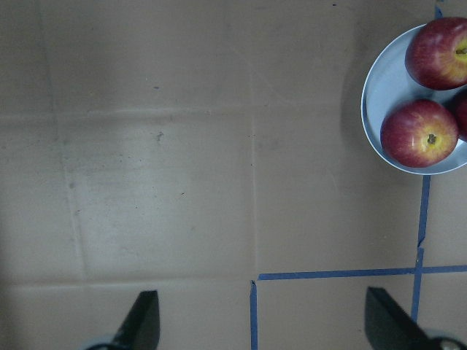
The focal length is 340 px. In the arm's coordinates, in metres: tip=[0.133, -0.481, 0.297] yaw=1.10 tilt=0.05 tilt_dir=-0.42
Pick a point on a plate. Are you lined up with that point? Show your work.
Plate: pixel (379, 110)
Where the gripper would land: (245, 185)
Error right in the picture ≈ 0.172 m
Error up in the picture ≈ 0.094 m
Picture right, in the arm's axes = (cos(yaw), sin(yaw)) = (cos(1.10), sin(1.10)) = (0.454, 0.891)
Picture up, in the arm's axes = (-sin(yaw), cos(yaw)) = (-0.891, 0.454)
Move = error right * picture right + error up * picture up = 0.172 * (0.454, 0.891) + 0.094 * (-0.891, 0.454) = (-0.006, 0.196) m
Goal = tip + move = (0.133, -0.481) + (-0.006, 0.196) = (0.127, -0.285) m
Distance to move = sqrt((-0.006)^2 + 0.196^2) = 0.196 m
Lined up (within 0.02 m)? 0.196 >= 0.02, so no
